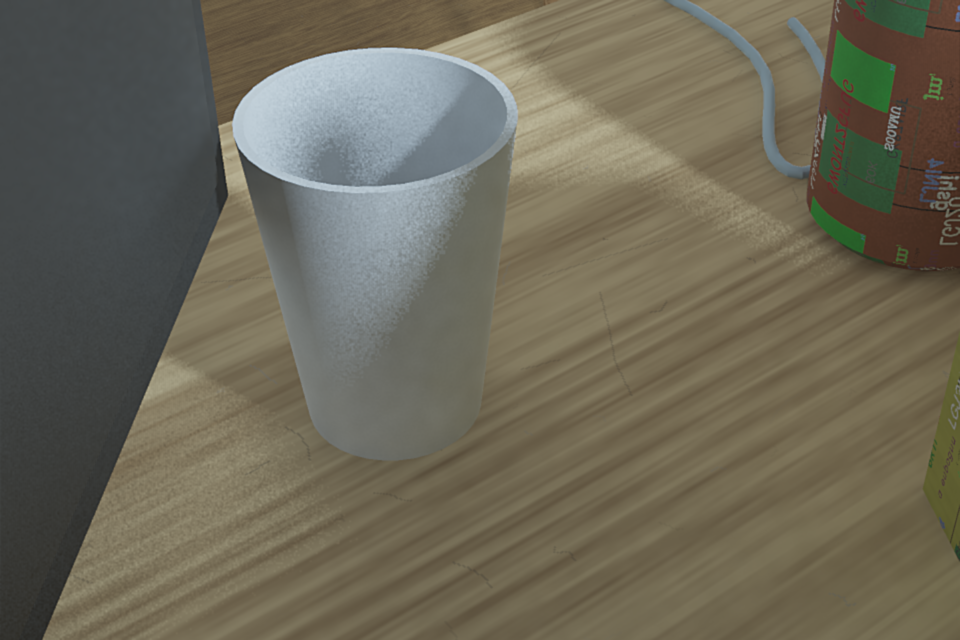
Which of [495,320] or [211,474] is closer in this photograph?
[211,474]

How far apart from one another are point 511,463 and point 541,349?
58 mm

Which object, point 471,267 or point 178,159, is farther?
point 471,267

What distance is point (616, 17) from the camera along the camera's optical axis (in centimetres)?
71.3

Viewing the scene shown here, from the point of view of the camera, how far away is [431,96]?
460mm

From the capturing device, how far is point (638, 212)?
58.0 centimetres

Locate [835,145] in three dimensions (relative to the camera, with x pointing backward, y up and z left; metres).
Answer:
(-0.535, 0.064, -0.129)

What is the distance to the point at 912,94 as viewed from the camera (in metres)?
0.50

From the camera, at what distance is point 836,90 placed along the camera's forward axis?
52.6 cm

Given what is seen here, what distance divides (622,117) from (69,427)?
0.37m

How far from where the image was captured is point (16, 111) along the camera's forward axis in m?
0.28

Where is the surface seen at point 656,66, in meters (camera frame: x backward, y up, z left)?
(-0.673, 0.116, -0.081)

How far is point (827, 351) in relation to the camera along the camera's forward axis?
0.51 meters

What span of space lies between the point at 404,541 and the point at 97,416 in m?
0.13

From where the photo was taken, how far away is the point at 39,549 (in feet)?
0.99

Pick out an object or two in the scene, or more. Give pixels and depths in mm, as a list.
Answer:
- cup (383, 251): 408 mm

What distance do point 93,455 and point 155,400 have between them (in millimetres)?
165

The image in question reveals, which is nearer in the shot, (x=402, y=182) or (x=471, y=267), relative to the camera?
(x=471, y=267)
